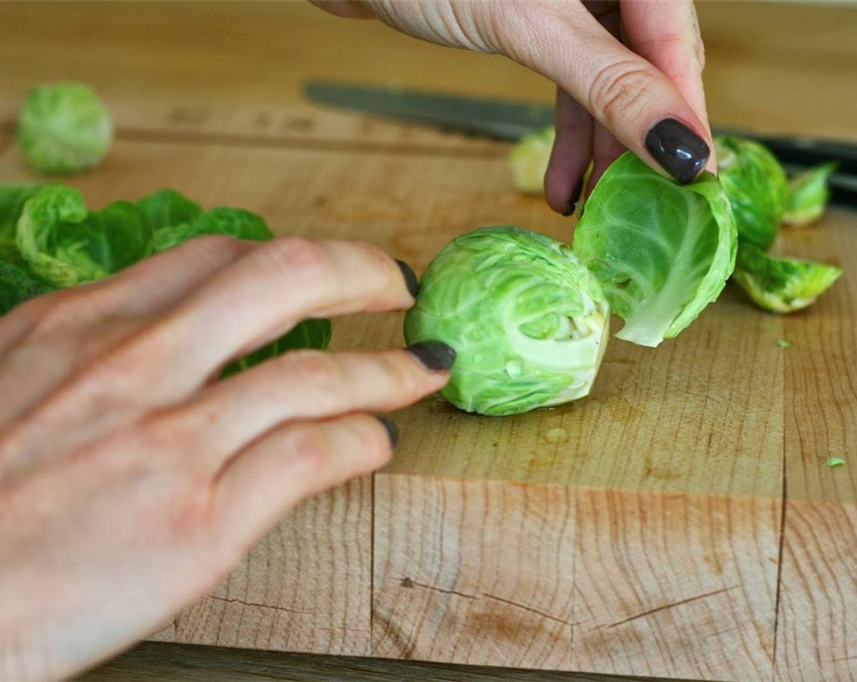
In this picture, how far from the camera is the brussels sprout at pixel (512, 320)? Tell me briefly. 0.369m, roughly.
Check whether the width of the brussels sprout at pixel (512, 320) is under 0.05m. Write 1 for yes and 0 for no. 1
